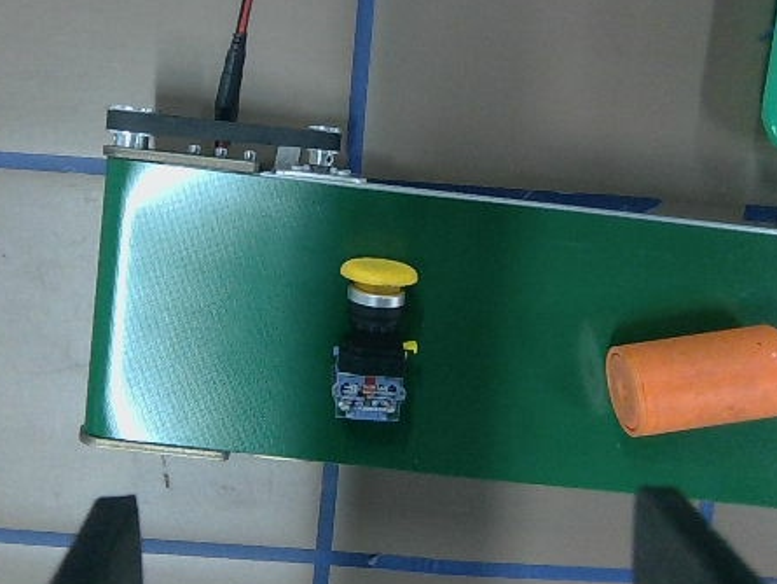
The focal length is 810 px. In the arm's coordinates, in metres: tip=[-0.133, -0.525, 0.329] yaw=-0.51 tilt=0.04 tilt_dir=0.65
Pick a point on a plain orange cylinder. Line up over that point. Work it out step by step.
Plain orange cylinder: pixel (725, 376)
Going straight down, the gripper lands at: (337, 289)
Offset right in the image ≈ 0.190 m
Offset up in the image ≈ -0.044 m
Image right, in the arm's axes = (cos(yaw), sin(yaw)) = (cos(-0.51), sin(-0.51)) = (0.873, -0.488)
Image up, in the arm's axes = (-sin(yaw), cos(yaw)) = (0.488, 0.873)
Move = offset right × image right + offset up × image up = 0.190 × (0.873, -0.488) + (-0.044) × (0.488, 0.873) = (0.144, -0.131) m
New position = tip + move = (-0.133, -0.525) + (0.144, -0.131) = (0.011, -0.656) m
Distance to move = √(0.144² + (-0.131)²) = 0.195 m
Lined up already (within 0.02 m)? 0.195 ≥ 0.02, so no
